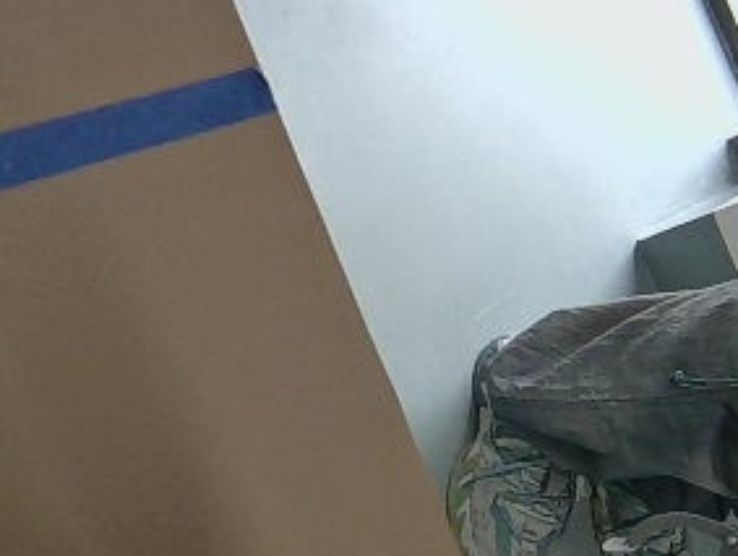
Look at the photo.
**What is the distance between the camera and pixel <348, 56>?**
roughly 139.9 centimeters

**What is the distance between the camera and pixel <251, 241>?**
roughly 23.9 centimeters

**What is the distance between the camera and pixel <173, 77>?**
roughly 23.9 centimeters

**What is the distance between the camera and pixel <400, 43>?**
roughly 144.6 centimeters

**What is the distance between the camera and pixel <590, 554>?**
roughly 138.3 centimeters

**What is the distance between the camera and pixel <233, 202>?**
roughly 23.9 centimeters

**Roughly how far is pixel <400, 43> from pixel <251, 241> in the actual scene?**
roughly 123.7 centimeters

